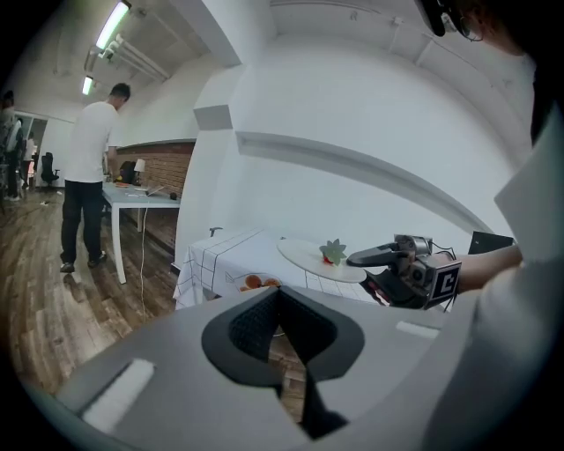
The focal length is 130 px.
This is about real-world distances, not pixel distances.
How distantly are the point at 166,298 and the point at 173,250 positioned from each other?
0.761 m

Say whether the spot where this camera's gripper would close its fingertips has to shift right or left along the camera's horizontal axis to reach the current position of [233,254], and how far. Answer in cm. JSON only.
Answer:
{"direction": "left", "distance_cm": 17.8}

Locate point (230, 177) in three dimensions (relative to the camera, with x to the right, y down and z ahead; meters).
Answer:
(-0.444, -0.402, 1.077)

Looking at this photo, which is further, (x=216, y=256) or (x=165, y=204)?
(x=165, y=204)

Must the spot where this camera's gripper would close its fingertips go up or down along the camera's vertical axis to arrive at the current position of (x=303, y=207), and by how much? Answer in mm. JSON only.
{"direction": "up", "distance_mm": 181}

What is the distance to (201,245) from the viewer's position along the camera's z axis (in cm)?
42.2

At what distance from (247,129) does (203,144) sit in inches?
16.57

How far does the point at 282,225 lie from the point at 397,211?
0.965 metres

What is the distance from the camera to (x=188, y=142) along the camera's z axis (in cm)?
121.6

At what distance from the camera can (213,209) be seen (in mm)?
995

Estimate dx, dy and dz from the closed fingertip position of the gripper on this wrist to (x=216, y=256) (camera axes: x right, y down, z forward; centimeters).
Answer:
(-21.7, 5.3, 28.4)

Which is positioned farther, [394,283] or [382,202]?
[382,202]

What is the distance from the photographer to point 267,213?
1.084m

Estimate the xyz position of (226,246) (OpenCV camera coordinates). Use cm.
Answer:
(-21.4, 8.8, 49.4)

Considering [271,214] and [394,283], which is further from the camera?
[271,214]

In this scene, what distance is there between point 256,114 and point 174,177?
1.214m

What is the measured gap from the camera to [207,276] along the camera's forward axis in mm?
406

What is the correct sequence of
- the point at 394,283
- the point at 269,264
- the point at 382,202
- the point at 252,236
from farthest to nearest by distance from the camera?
1. the point at 382,202
2. the point at 252,236
3. the point at 269,264
4. the point at 394,283

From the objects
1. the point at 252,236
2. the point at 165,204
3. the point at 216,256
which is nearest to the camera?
the point at 216,256

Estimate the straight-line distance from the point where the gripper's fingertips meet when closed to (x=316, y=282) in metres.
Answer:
0.351

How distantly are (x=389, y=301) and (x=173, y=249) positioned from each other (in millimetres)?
1945

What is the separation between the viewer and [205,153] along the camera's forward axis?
0.963 m

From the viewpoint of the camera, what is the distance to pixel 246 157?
1086 millimetres

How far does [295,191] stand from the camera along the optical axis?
1028mm

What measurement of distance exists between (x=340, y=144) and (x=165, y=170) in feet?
6.548

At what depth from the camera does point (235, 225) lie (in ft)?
3.767

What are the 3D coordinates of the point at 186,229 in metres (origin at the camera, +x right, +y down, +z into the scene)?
(-0.866, 0.053, 1.058)
